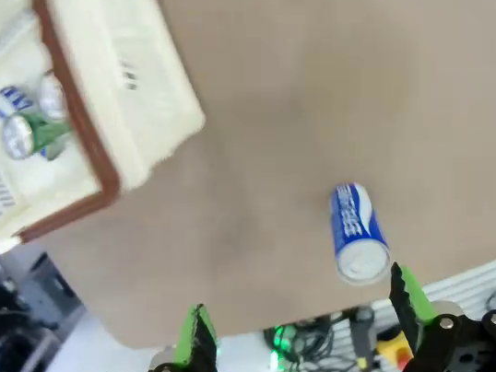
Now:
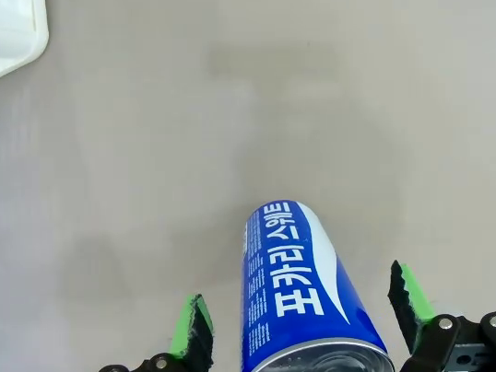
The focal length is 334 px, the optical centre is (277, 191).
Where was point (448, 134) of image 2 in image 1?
[437, 136]
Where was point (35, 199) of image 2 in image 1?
[207, 199]
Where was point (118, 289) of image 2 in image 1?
[261, 240]
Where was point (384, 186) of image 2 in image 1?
[402, 169]
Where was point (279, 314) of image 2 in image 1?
[346, 236]
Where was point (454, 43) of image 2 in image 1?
[436, 82]
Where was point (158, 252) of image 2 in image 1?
[284, 217]
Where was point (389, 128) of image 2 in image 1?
[400, 138]
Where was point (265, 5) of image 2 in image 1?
[324, 84]
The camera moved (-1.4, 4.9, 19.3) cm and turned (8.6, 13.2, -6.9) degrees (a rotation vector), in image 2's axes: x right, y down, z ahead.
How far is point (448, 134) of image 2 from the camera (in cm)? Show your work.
Match in image 1: (437, 136)
Lens distortion: too large to triangulate
Depth ≈ 21.0 cm
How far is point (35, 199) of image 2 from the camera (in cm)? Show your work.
Match in image 1: (207, 199)
Lens distortion: too large to triangulate
Depth ≈ 19.9 cm
